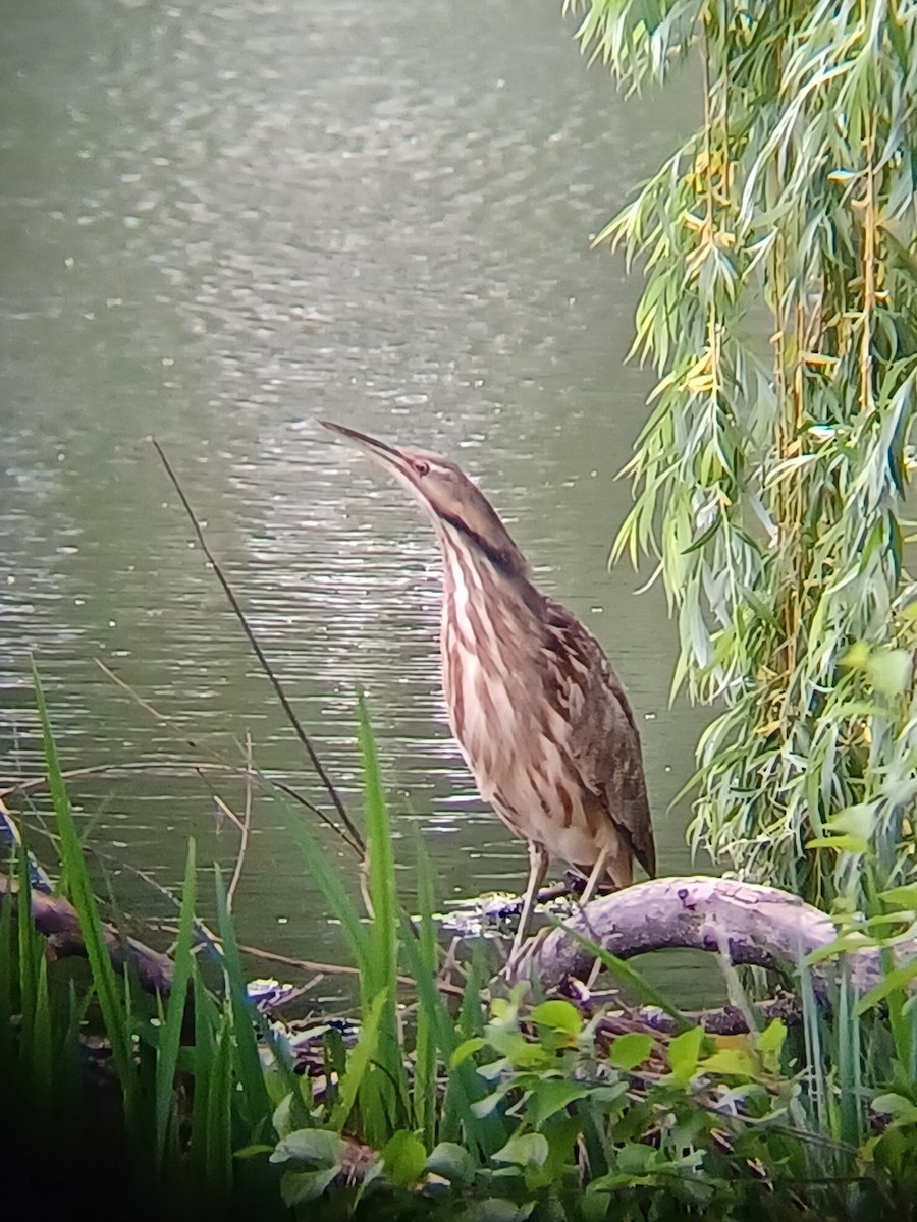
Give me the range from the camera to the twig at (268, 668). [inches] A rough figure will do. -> I'd say 72 in.
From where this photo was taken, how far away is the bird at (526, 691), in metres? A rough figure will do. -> 1.86 m, roughly.
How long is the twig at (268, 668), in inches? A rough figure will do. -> Around 16 in long.
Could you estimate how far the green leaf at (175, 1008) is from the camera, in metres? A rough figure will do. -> 1.82 m.
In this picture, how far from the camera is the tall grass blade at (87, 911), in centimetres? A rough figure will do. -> The camera is 183 cm from the tall grass blade at (87, 911).
